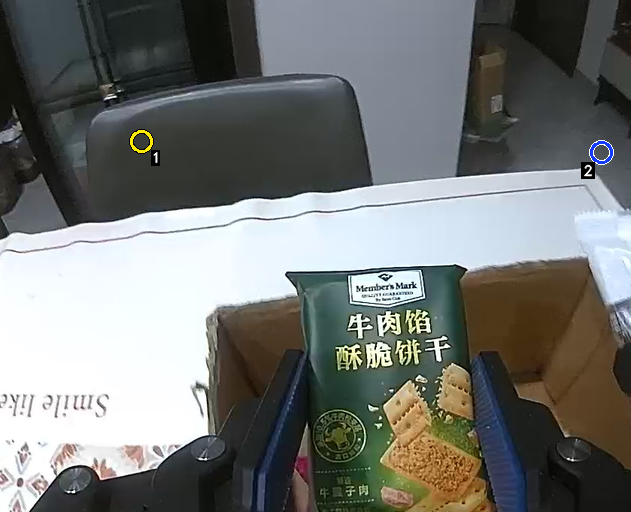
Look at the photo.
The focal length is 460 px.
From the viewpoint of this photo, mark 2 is 1.750 m away.
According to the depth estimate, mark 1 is 0.552 m from the camera.
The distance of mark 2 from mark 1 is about 1.942 m.
